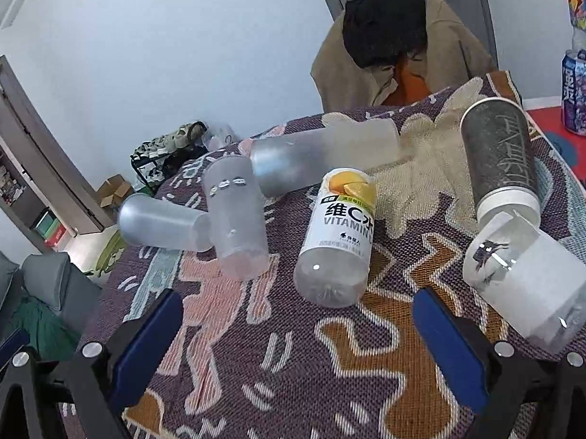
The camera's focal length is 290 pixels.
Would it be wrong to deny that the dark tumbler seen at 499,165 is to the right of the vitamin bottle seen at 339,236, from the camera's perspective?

Yes

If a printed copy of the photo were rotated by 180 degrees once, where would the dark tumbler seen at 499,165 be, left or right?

Left

